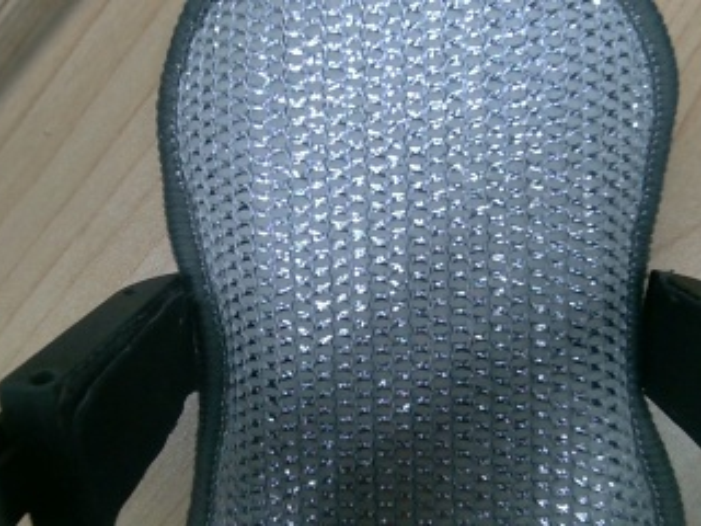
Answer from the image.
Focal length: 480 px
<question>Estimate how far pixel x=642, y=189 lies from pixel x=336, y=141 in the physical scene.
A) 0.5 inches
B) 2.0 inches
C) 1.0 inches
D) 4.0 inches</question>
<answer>B</answer>
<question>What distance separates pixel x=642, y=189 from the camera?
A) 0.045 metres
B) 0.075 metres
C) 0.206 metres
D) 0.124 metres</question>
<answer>B</answer>
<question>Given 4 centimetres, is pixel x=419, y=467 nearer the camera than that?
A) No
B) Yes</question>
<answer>A</answer>
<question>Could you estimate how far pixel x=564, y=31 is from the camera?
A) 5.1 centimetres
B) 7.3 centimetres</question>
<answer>B</answer>
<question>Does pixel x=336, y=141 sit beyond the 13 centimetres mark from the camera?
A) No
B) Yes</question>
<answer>A</answer>
